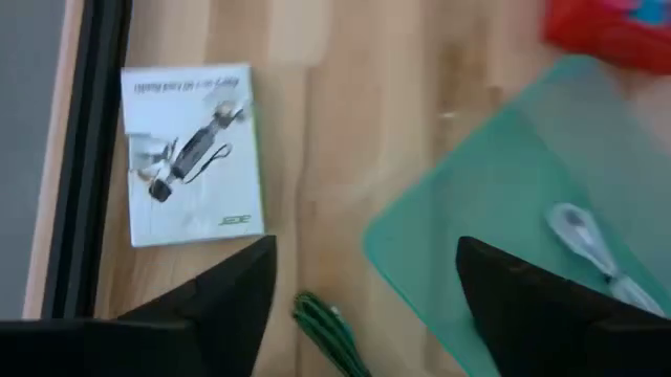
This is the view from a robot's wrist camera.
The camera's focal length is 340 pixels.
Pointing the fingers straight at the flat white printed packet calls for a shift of 10.6 cm left and 0.2 cm up.
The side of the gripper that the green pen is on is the left.
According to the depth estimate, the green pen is 22.7 cm from the camera.
